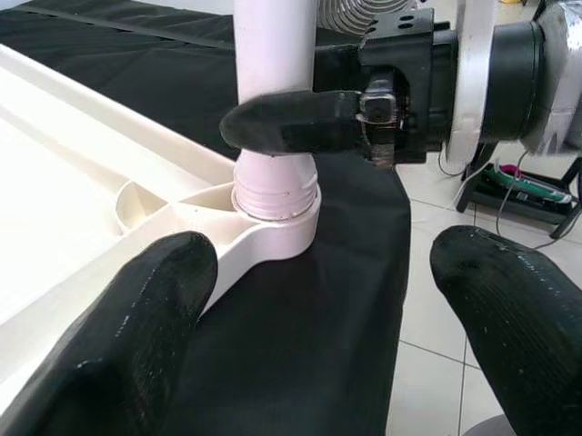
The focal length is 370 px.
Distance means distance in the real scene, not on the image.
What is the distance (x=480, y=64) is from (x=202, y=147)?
164 millimetres

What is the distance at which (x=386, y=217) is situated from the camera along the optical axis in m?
0.250

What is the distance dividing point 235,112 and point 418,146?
0.250 feet

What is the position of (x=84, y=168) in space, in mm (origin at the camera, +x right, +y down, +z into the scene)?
(-143, -34, 252)

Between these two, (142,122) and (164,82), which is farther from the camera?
(164,82)

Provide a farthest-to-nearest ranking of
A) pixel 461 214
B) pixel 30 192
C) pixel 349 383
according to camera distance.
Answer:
pixel 461 214, pixel 30 192, pixel 349 383

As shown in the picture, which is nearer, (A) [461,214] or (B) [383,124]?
(B) [383,124]

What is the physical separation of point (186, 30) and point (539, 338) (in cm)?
50.8

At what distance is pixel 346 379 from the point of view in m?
0.173

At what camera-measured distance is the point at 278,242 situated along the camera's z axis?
0.214 m

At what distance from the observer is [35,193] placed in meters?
0.240

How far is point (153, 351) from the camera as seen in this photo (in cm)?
6.4

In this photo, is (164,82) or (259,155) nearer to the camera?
(259,155)

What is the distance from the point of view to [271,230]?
20.7 centimetres

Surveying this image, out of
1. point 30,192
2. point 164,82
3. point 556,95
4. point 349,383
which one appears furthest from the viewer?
point 164,82

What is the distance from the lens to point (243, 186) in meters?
0.203

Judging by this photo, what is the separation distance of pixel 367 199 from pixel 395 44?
0.138m

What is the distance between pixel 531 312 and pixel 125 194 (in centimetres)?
21.6

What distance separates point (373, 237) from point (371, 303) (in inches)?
1.97

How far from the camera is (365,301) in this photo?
0.205 meters

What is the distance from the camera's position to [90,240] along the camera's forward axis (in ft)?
0.709

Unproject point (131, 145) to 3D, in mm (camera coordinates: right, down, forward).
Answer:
(-113, -50, 257)

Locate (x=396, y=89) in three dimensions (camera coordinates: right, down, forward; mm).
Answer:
(38, -47, 136)
